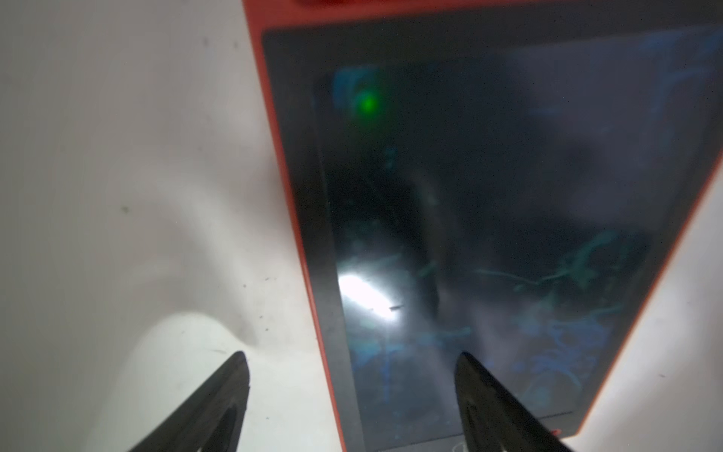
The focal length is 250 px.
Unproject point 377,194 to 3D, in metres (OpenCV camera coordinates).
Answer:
(0.006, -0.008, 0.076)

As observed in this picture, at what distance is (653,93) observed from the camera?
67 millimetres

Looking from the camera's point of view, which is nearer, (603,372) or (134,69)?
(134,69)

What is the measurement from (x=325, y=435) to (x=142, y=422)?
0.09 m

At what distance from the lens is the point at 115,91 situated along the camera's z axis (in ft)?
0.21

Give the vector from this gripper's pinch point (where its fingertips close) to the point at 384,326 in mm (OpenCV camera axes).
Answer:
(11, -11, 6)

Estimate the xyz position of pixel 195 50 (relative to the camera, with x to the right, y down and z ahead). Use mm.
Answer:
(-39, -39, 62)

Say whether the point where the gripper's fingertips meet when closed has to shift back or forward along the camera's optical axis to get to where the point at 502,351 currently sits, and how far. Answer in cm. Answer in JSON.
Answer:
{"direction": "forward", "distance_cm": 1.9}

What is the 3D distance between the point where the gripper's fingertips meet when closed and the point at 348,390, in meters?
0.03

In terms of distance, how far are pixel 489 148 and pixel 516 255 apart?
0.04 metres

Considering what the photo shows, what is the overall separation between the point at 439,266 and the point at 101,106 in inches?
4.23

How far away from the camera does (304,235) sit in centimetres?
8.1

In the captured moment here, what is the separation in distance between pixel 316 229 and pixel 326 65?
43 mm

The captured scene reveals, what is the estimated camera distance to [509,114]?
0.07 meters

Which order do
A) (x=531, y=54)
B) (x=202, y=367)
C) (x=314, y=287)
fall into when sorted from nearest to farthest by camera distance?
(x=531, y=54) → (x=314, y=287) → (x=202, y=367)

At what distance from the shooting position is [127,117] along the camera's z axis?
2.62 inches

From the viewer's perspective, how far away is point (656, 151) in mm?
75

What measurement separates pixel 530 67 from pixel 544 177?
31 millimetres

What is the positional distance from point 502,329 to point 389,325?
5.0 cm

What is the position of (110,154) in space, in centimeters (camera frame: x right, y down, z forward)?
(-6.8, -1.8, 7.0)

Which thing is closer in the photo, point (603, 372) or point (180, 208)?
point (180, 208)

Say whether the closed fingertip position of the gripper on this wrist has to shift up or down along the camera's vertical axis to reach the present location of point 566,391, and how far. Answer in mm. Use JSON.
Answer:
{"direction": "down", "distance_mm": 34}

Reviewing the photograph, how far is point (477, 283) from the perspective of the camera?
0.10m

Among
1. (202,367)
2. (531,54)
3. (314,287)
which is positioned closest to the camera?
(531,54)

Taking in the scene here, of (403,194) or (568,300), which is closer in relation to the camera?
(403,194)

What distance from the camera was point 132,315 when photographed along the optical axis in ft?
0.31

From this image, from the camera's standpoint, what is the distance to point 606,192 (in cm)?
8.1
